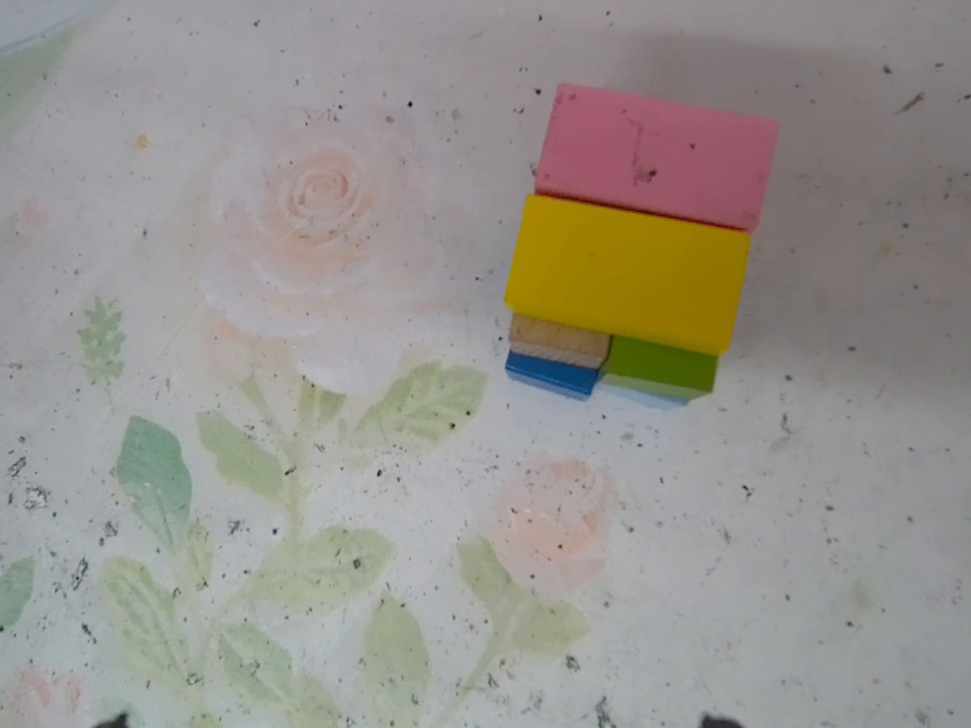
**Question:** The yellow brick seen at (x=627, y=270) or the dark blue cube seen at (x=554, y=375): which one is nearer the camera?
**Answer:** It looks like the yellow brick is nearer.

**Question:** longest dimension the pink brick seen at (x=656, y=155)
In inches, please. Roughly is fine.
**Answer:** I'd say 2 inches.

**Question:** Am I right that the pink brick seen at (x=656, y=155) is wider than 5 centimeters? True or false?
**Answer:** false

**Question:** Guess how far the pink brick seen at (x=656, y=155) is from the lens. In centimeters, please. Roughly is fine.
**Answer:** Its depth is about 19 centimeters.

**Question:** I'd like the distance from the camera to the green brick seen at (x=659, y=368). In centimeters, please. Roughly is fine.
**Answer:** Estimated at 20 centimeters.

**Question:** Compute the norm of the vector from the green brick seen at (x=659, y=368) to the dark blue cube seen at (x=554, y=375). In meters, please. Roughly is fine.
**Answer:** roughly 0.04 meters

